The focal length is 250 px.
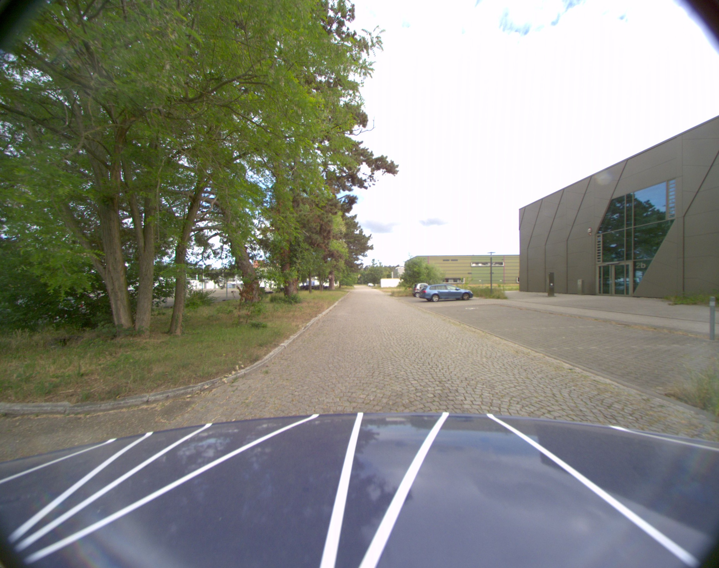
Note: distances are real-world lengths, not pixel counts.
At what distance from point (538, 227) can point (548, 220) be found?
1.60 meters

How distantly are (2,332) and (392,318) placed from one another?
11.4 metres

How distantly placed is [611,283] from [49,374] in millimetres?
28455

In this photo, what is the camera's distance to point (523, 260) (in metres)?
29.7

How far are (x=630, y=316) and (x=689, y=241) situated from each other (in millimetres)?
9210

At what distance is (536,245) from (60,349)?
34260 mm

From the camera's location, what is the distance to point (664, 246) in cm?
1579

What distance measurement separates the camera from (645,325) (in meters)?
8.99

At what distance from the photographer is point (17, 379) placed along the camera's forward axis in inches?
156

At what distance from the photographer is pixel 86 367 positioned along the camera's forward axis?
453 centimetres

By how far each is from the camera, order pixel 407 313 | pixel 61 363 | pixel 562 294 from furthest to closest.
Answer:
pixel 562 294 → pixel 407 313 → pixel 61 363

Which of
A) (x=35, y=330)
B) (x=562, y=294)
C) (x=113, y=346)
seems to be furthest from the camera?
(x=562, y=294)

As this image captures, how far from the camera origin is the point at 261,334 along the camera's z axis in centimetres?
724

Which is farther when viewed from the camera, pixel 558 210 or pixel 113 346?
pixel 558 210

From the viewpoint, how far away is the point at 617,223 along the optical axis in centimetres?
3918

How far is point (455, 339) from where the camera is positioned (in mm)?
7620

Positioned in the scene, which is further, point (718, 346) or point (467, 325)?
point (467, 325)

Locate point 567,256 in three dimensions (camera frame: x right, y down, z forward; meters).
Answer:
(19.03, -2.75, 23.29)

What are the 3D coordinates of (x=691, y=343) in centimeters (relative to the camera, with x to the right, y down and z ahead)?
(872, 150, 665)

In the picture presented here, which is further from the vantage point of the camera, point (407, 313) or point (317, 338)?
point (407, 313)

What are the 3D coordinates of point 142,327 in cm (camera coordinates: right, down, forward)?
(-519, 98, 601)

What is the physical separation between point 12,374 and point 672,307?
75.4ft

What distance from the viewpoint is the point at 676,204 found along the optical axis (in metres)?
15.3
